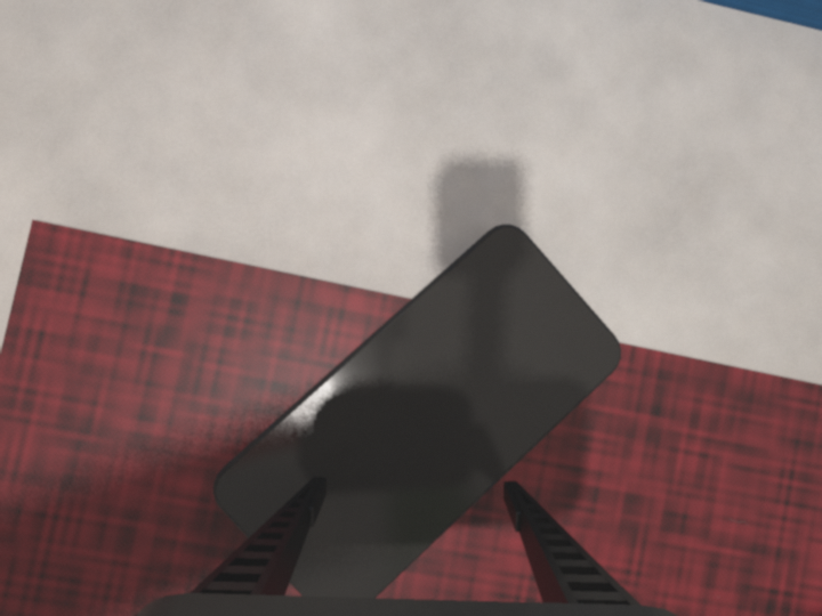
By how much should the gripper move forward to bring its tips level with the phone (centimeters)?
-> 0.8cm
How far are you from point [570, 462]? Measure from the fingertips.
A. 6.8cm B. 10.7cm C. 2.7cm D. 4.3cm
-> A.
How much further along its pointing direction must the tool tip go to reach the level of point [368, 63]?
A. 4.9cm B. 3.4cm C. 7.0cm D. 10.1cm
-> B.
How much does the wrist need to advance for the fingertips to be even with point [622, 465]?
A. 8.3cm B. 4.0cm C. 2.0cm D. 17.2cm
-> C.
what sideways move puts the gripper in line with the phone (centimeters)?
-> right: 0.4cm
